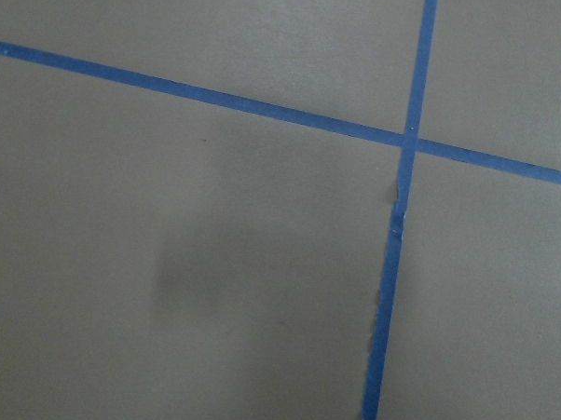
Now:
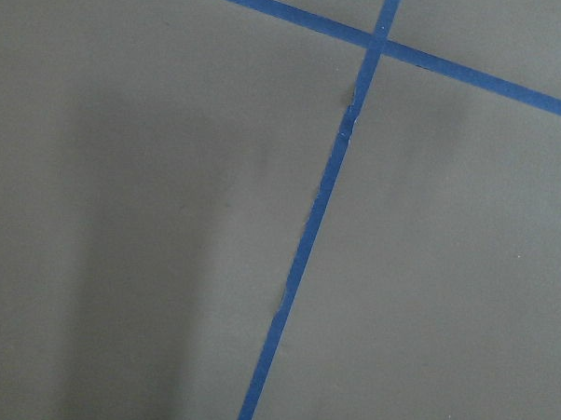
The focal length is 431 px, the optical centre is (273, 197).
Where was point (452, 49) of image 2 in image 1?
[480, 142]
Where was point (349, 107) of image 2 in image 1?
[396, 203]
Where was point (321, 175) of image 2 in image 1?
[380, 276]
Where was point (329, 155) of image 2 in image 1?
[385, 254]
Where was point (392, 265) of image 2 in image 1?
[477, 371]
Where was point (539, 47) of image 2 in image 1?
[555, 134]
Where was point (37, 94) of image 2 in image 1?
[66, 221]
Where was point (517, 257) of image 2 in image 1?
out of view
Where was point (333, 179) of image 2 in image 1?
[393, 279]
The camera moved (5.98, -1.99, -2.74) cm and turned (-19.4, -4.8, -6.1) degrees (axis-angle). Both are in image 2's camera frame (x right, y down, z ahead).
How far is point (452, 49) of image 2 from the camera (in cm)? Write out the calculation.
In image 1: (480, 142)
Lens distortion: small
Without the rotation = (480, 142) rotated by (19.4, 4.8, 6.1) degrees = (565, 3)
Disparity in x = 565 − 452 = 113 px
Pixels from centre = 565 − 273 = 292 px
Depth = (focal length × move right − pixels from centre × move ahead) / disparity = (431 × 5.98 − 292 × (-2.74)) / 113 = (2577.38 − (-800.08)) / 113 = 3377.46 / 113 = 29.9 cm
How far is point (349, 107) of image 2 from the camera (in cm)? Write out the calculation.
In image 1: (396, 203)
Lens distortion: small
Without the rotation = (396, 203) rotated by (19.4, 4.8, 6.1) degrees = (450, 67)
Disparity in x = 450 − 349 = 101 px
Pixels from centre = 450 − 273 = 177 px
Depth = (focal length × move right − pixels from centre × move ahead) / disparity = (431 × 5.98 − 177 × (-2.74)) / 101 = (2577.38 − (-484.98)) / 101 = 3062.36 / 101 = 30.3 cm
